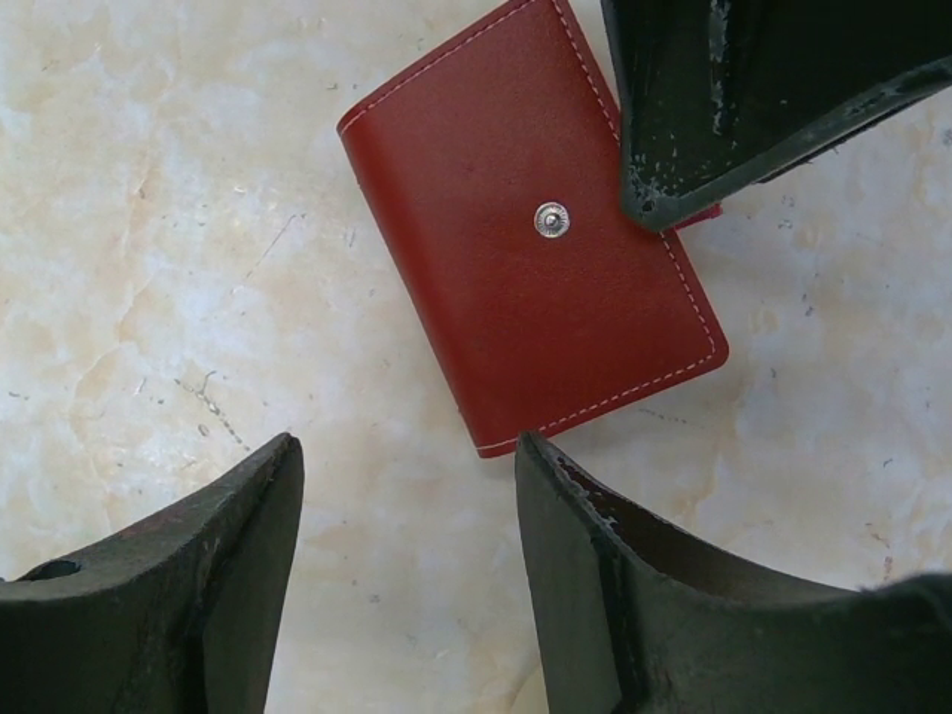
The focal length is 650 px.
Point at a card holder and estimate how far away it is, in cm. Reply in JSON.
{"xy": [531, 223], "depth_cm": 16.5}
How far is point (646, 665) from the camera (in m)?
0.07
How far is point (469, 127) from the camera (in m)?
0.16
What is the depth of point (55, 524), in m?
0.21
